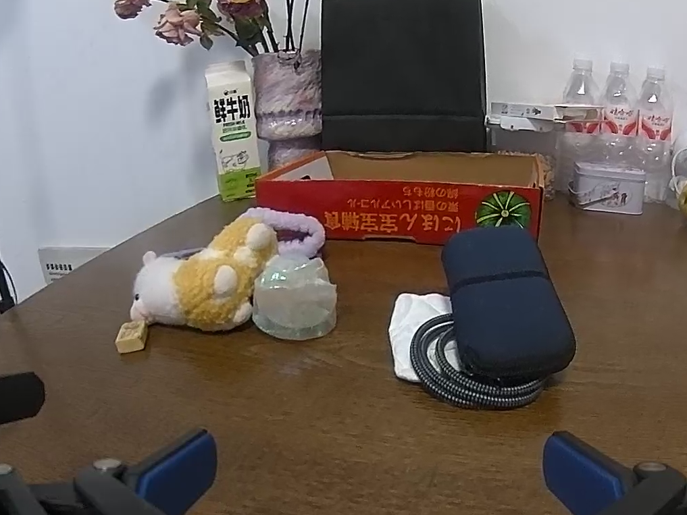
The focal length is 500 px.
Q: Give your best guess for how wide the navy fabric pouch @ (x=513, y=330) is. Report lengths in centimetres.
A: about 6.9cm
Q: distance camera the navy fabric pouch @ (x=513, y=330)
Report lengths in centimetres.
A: about 29.3cm
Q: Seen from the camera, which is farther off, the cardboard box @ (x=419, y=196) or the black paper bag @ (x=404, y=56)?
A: the black paper bag
